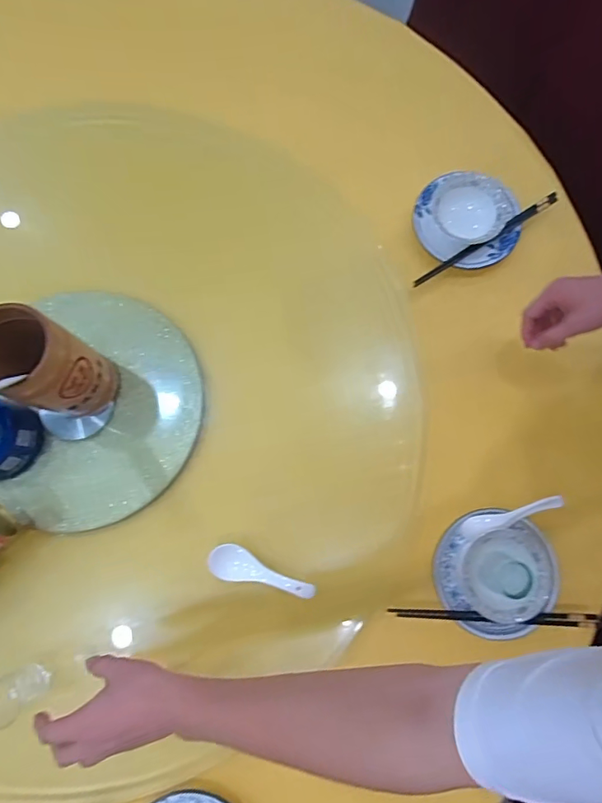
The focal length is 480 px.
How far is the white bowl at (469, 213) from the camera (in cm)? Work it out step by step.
Edges: (433, 208), (516, 208)
Physical size parallel to the image plane ≈ 12.6 cm
Size in the image = 516 - 433 = 83 px
Depth = focal length * physical size / size in the image = 480 * 12.6 / 83 = 72.9 cm
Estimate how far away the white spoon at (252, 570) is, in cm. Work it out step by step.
Edges: (208, 556), (316, 592)
Physical size parallel to the image plane ≈ 14.0 cm
Size in the image = sqrt((316 - 208)^2 + (592 - 556)^2) = 114 px
Depth = focal length * physical size / size in the image = 480 * 14.0 / 114 = 58.9 cm
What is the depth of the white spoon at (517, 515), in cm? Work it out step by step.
Edges: (461, 530), (563, 499)
Physical size parallel to the image plane ≈ 14.0 cm
Size in the image = sqrt((563 - 461)^2 + (530 - 499)^2) = 107 px
Depth = focal length * physical size / size in the image = 480 * 14.0 / 107 = 62.8 cm
